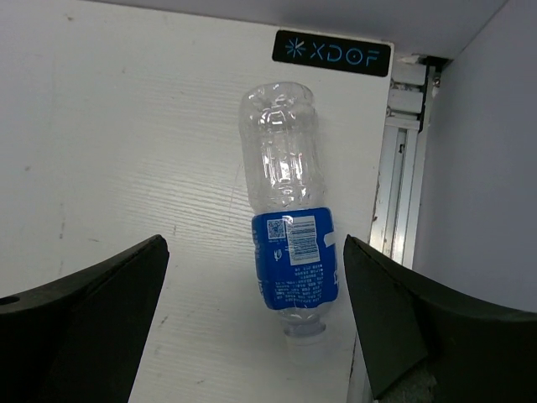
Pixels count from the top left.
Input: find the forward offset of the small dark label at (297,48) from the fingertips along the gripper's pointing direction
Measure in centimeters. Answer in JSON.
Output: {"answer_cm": 23.5}
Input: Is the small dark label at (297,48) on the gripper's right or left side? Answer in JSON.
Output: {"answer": "right"}
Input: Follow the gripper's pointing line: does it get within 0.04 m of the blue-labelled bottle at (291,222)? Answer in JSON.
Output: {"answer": false}
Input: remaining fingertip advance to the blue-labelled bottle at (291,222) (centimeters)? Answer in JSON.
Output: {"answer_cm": 5.5}
